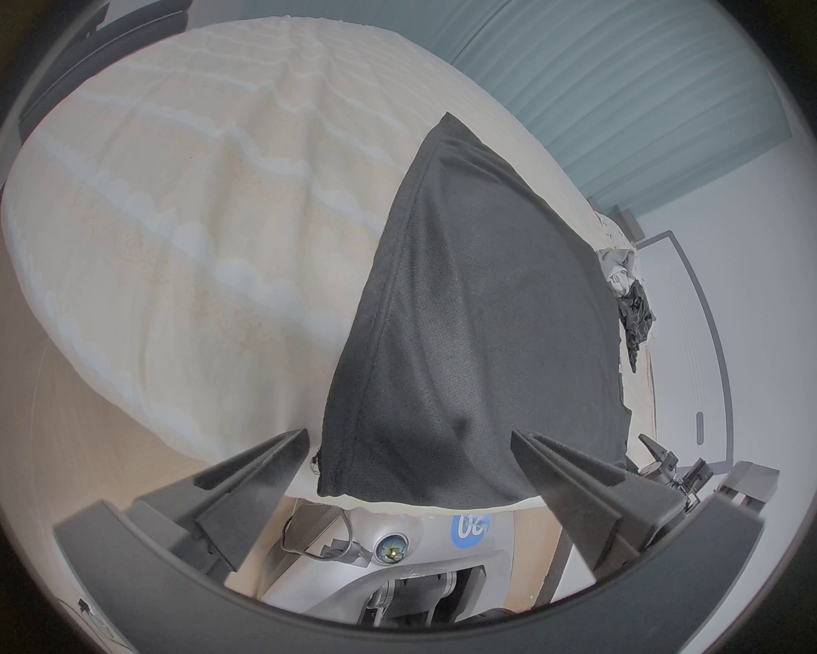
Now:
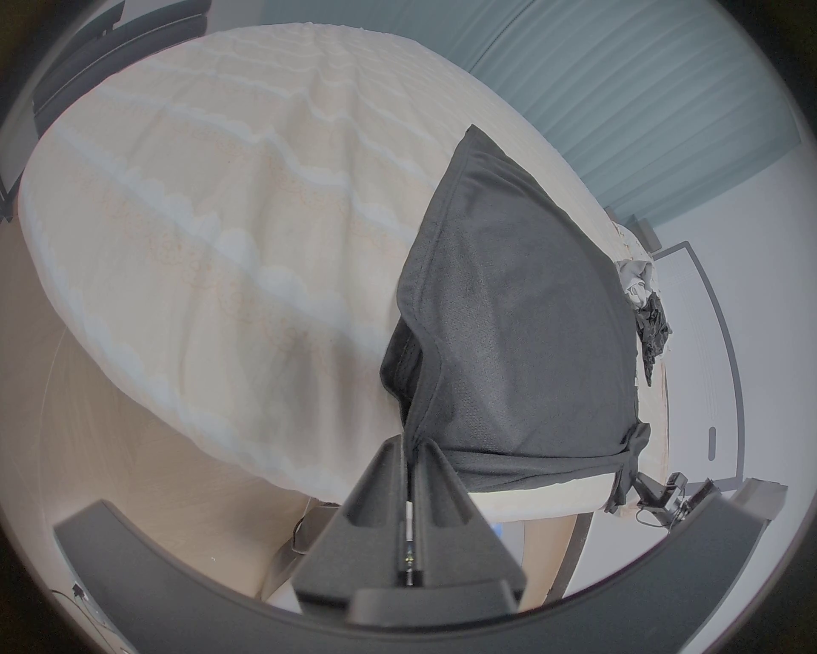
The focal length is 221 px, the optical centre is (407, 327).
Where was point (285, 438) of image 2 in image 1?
[242, 432]
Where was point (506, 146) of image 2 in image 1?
[483, 135]
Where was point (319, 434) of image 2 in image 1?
[276, 427]
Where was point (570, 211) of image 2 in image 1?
[549, 199]
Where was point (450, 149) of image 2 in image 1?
[421, 136]
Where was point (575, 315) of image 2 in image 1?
[553, 302]
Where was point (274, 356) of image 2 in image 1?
[228, 348]
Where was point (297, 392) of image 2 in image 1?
[251, 384]
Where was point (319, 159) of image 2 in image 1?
[280, 150]
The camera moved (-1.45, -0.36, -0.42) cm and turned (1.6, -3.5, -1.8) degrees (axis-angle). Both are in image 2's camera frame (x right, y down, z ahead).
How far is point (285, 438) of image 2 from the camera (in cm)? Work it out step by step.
Same point in image 1: (242, 432)
Lens distortion: too large to triangulate
Estimated depth ≈ 8.6 cm
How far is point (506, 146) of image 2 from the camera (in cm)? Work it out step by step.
Same point in image 1: (483, 135)
Lens distortion: too large to triangulate
Estimated depth ≈ 33.6 cm
